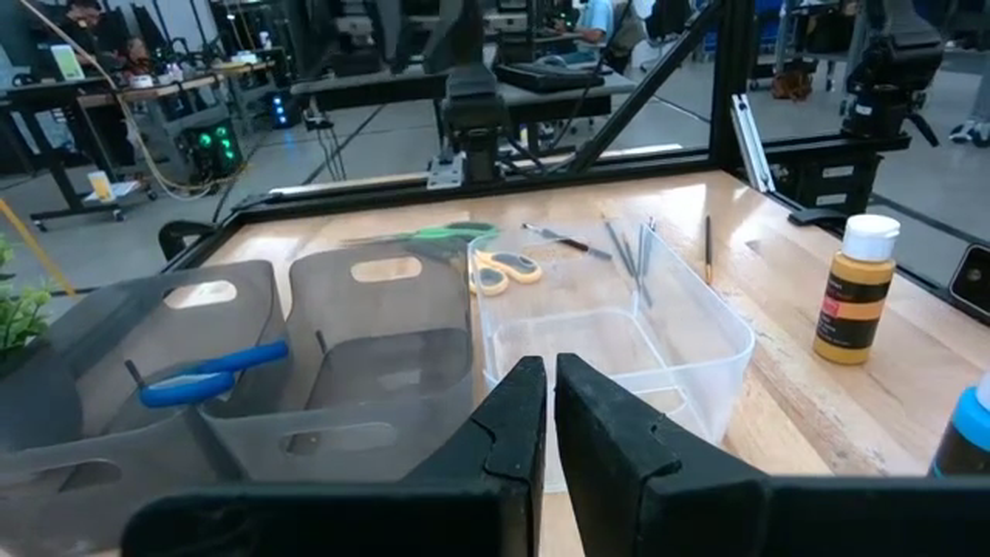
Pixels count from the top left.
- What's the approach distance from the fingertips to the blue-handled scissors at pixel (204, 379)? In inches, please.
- About 4.8 in.
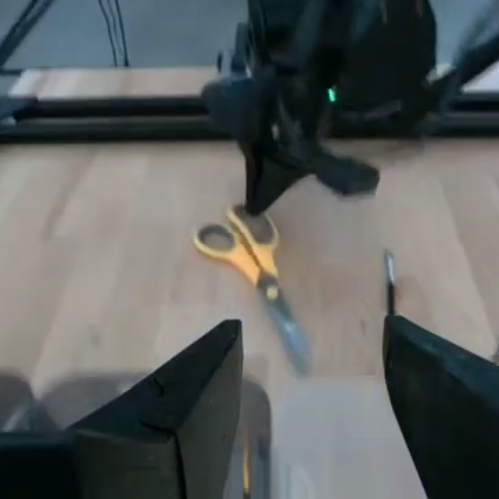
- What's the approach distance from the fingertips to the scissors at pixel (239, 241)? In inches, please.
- About 12.6 in.
